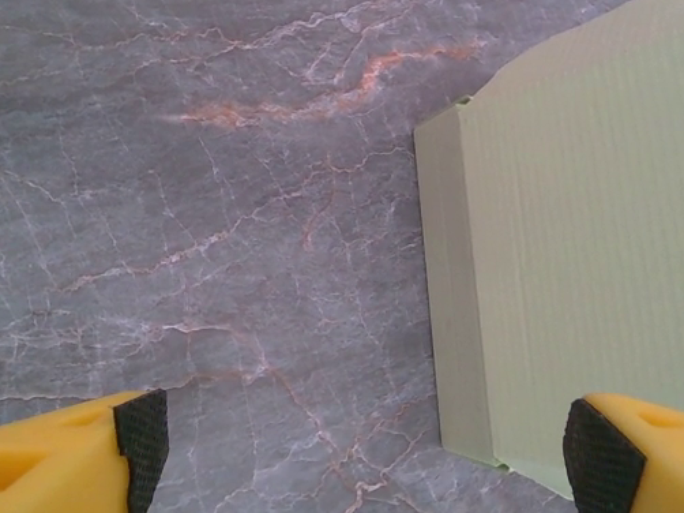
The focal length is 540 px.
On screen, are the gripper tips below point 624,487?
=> No.
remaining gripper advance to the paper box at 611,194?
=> Ignoring sideways offset, the paper box at 611,194 is ahead of the fingertips along the approach axis by 99 millimeters.
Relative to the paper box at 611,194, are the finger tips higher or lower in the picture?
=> The finger tips are lower in the picture.
